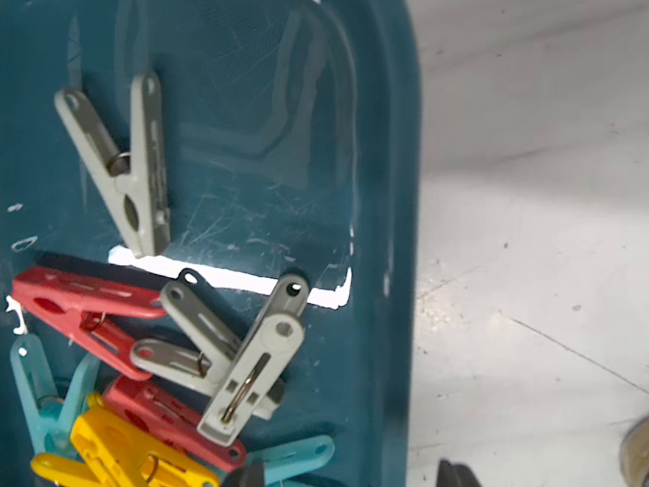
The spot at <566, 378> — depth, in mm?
172 mm
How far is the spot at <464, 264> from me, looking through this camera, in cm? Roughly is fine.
16 cm
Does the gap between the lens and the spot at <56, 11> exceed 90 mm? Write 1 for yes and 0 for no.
1
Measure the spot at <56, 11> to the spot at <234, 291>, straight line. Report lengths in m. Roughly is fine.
0.10 m
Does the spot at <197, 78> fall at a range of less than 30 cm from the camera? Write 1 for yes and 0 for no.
1
